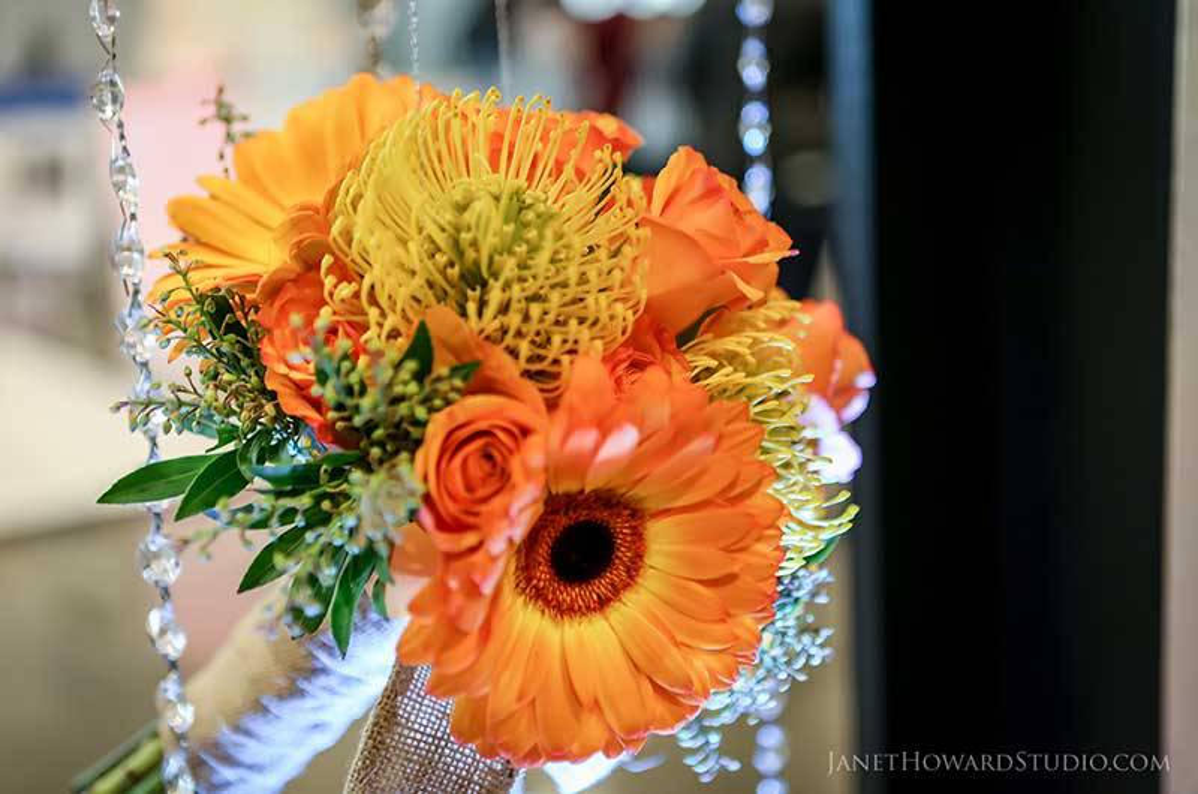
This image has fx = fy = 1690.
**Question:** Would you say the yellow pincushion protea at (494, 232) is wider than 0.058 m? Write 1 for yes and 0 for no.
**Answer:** 1

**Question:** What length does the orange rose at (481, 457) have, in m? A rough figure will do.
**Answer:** 0.07 m.

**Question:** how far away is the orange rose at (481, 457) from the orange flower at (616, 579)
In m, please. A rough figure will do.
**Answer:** 0.06 m.

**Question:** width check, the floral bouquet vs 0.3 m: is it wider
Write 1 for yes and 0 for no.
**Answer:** 0

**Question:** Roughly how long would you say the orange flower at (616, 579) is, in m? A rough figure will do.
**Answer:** 0.11 m.

